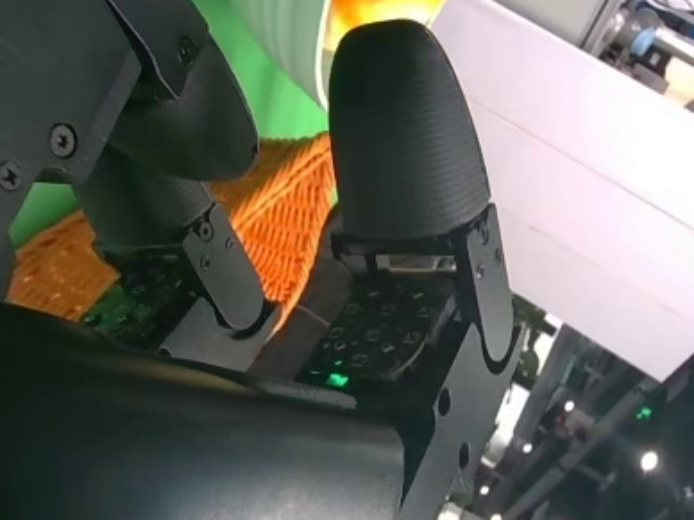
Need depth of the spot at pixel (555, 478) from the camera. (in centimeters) About 501cm
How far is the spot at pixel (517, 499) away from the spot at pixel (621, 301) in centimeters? About 291cm
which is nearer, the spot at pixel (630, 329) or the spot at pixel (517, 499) The spot at pixel (630, 329)
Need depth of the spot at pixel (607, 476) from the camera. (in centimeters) About 495cm
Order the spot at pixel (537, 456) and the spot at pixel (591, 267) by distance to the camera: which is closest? The spot at pixel (591, 267)
